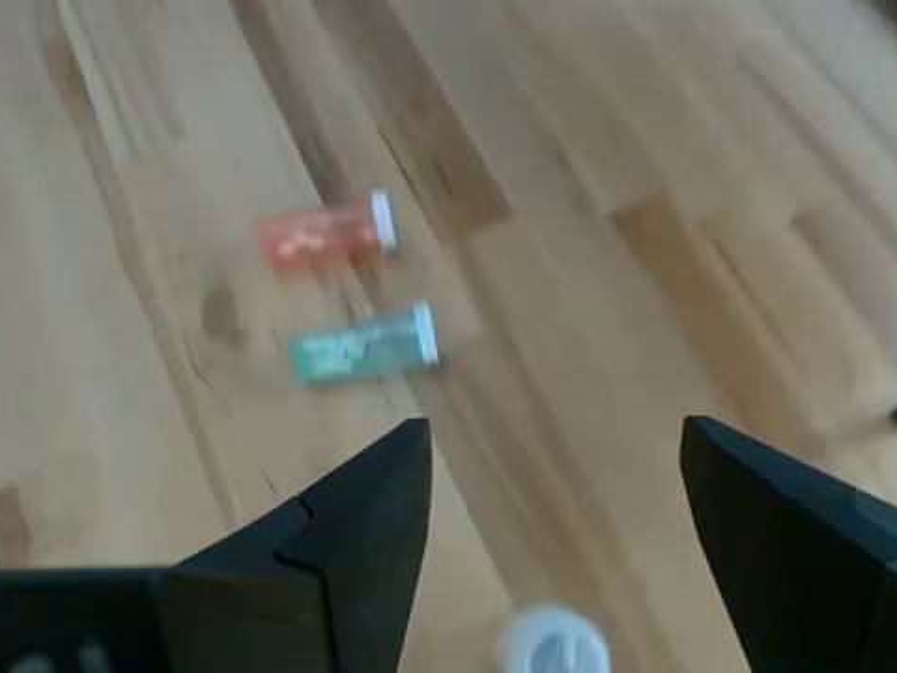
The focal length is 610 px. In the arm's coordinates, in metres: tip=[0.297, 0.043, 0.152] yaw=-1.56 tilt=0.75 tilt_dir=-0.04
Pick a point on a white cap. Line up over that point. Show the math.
White cap: pixel (554, 644)
Going straight down, the gripper lands at: (517, 526)
Offset right in the image ≈ 0.015 m
Offset up in the image ≈ -0.046 m
Image right, in the arm's axes = (cos(yaw), sin(yaw)) = (cos(-1.56), sin(-1.56)) = (0.011, -1.000)
Image up, in the arm's axes = (-sin(yaw), cos(yaw)) = (1.000, 0.011)
Move = offset right × image right + offset up × image up = 0.015 × (0.011, -1.000) + (-0.046) × (1.000, 0.011) = (-0.046, -0.016) m
Target = tip + move = (0.297, 0.043) + (-0.046, -0.016) = (0.251, 0.027) m
Length of the move = √((-0.046)² + (-0.016)²) = 0.049 m
Already lined up (within 0.02 m)? 0.049 ≥ 0.02, so no
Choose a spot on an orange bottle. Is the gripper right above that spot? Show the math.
Orange bottle: pixel (316, 236)
Going straight down, the gripper lands at: (517, 526)
Offset right in the image ≈ -0.100 m
Offset up in the image ≈ 0.137 m
Image right, in the arm's axes = (cos(yaw), sin(yaw)) = (cos(-1.56), sin(-1.56)) = (0.011, -1.000)
Image up, in the arm's axes = (-sin(yaw), cos(yaw)) = (1.000, 0.011)
Move = offset right × image right + offset up × image up = -0.100 × (0.011, -1.000) + 0.137 × (1.000, 0.011) = (0.136, 0.102) m
Target = tip + move = (0.297, 0.043) + (0.136, 0.102) = (0.433, 0.145) m
Length of the move = √(0.136² + 0.102²) = 0.170 m
Lined up (within 0.02 m)? 0.170 ≥ 0.02, so no
